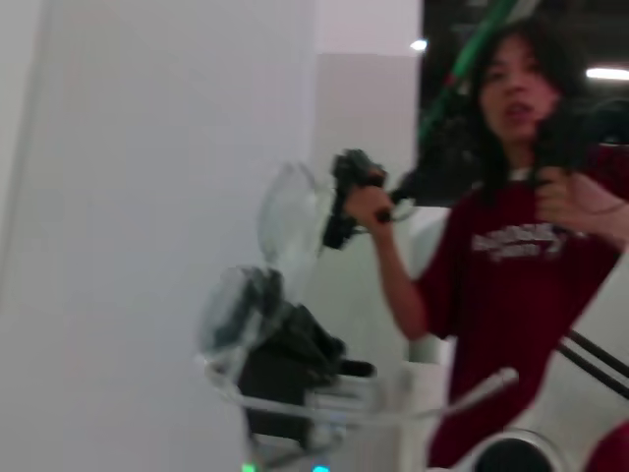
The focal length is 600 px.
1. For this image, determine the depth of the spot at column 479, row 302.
about 1.077 m
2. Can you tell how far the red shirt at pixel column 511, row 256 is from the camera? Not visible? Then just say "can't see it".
about 1.034 m
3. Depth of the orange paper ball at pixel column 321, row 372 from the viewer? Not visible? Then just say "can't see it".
can't see it
